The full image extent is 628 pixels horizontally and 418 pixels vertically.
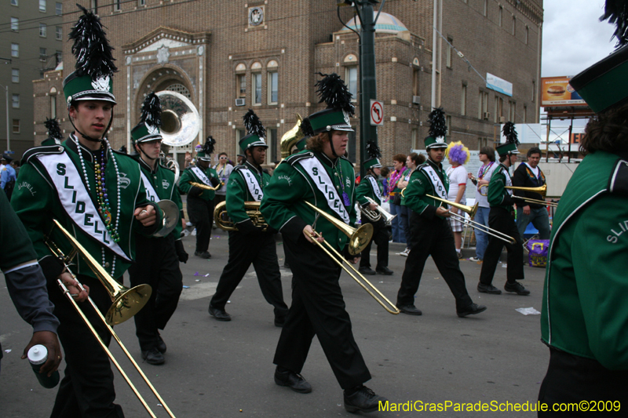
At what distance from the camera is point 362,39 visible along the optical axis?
452 inches

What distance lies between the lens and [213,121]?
108 ft

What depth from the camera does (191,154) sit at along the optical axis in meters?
33.6

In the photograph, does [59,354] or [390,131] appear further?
[390,131]

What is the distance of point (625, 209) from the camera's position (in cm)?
161

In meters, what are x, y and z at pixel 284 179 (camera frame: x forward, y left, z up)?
(4.25, 0.23, 0.24)

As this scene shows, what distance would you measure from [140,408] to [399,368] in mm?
2134

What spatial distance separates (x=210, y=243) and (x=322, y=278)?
368 inches

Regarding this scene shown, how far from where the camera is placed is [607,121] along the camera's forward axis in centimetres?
176

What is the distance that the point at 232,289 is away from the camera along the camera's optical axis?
6312 millimetres

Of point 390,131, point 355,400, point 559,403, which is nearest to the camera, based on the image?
point 559,403

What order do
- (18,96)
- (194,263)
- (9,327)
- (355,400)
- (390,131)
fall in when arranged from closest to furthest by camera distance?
1. (355,400)
2. (9,327)
3. (194,263)
4. (390,131)
5. (18,96)

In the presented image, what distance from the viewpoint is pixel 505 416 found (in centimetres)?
380

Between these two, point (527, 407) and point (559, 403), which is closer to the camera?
point (559, 403)

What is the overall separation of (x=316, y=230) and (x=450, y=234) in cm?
278

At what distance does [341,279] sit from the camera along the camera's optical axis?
29.1 ft

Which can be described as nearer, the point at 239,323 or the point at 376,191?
the point at 239,323

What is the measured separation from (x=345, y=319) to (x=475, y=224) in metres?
5.80

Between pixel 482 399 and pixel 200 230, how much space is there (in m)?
7.59

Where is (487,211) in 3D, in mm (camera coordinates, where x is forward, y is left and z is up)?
(10867, -3506, -47)

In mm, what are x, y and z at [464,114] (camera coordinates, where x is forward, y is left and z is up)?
(35344, -9858, 6229)

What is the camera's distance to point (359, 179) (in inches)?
425

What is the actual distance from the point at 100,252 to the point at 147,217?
328 millimetres
